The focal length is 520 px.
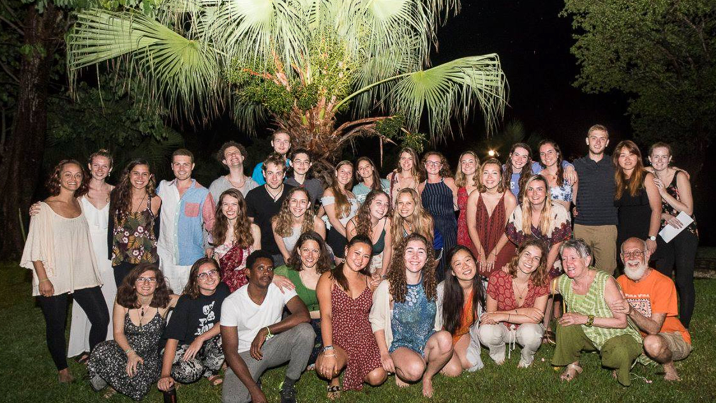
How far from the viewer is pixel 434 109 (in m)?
7.31

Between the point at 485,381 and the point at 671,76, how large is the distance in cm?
1477

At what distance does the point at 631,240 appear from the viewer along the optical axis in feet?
15.3

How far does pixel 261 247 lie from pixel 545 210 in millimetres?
2907

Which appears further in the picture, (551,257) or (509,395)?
(551,257)

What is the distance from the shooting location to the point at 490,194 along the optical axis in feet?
18.5

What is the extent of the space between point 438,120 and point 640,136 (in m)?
12.6

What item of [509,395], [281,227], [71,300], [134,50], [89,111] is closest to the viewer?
[509,395]

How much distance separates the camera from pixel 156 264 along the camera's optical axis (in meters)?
4.94

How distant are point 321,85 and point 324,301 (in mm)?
2866

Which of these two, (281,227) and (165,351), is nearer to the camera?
(165,351)

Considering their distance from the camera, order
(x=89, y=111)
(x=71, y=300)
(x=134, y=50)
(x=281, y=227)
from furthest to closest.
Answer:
1. (x=89, y=111)
2. (x=71, y=300)
3. (x=134, y=50)
4. (x=281, y=227)

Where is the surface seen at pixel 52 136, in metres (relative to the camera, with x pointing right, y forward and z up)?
(-6.87, 11.87, 1.46)

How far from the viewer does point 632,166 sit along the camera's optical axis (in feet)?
17.6

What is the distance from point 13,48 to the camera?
11.6 metres

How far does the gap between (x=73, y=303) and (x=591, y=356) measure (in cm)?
515

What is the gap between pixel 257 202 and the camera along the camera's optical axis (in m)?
5.55

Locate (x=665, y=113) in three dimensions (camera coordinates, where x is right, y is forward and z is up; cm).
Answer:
(910, 1530, 262)

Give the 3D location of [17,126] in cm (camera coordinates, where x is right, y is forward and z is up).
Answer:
(-685, 1064, 151)

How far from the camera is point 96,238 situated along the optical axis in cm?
523

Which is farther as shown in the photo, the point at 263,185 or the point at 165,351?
the point at 263,185

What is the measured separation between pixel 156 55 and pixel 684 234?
6434 millimetres

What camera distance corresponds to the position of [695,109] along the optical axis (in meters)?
14.9
